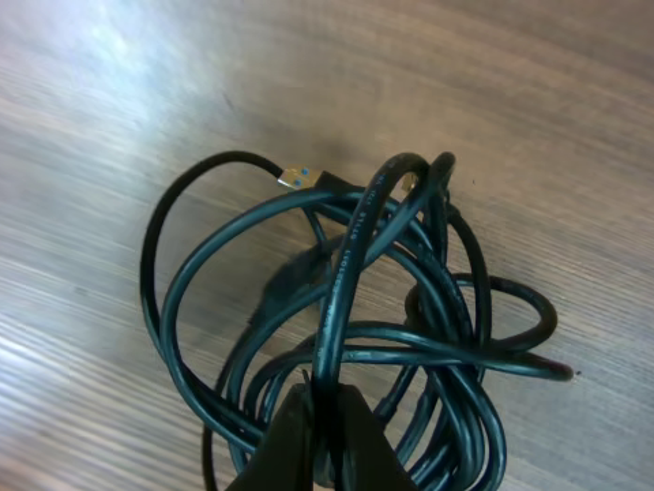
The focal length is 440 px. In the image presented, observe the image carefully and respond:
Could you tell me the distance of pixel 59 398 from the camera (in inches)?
11.59

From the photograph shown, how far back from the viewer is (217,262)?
0.278 m

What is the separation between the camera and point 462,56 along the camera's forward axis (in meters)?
0.257

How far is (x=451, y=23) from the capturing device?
255mm

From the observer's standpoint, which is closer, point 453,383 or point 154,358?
point 453,383

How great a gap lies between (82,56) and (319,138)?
157 mm

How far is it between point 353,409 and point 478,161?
216 mm

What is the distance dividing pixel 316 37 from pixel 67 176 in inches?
7.06

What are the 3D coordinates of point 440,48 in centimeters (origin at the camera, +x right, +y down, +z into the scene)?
(6.7, -11.5, 25.7)

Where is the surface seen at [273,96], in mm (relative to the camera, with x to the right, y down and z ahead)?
(-32, -90, 266)

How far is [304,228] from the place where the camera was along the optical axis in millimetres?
272

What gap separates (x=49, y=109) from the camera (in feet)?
0.909

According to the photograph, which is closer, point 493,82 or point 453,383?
point 453,383

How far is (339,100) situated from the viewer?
0.264m

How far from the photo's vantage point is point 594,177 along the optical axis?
257 mm

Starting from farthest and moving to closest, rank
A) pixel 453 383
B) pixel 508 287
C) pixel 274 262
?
pixel 274 262, pixel 508 287, pixel 453 383

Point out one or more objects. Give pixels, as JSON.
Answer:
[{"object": "coil", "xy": [344, 273]}]

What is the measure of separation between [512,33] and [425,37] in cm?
5.0
